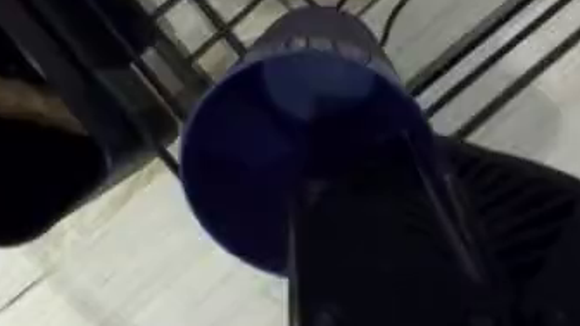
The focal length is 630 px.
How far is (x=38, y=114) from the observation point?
0.738ft

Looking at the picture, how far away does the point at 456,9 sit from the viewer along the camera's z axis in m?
0.305

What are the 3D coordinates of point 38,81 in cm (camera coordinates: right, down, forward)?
(-9.3, -3.0, 22.9)

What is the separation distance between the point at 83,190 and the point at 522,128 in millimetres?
216

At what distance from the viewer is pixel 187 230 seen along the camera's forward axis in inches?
12.38

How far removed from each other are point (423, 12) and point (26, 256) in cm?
23.1

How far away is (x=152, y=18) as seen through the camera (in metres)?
0.284

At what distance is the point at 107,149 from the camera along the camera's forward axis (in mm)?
185

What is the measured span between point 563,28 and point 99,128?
23.3cm

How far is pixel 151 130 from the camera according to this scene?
22.9 cm

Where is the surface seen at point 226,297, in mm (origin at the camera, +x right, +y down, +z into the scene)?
(-31, 66, 317)

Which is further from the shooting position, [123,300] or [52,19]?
[123,300]

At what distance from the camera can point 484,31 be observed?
306 mm

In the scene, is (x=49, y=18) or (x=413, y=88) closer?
(x=49, y=18)

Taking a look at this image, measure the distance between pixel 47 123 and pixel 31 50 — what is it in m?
0.054

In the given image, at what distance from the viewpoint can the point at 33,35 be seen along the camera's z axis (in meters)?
0.194

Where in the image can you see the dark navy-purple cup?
[299,135]
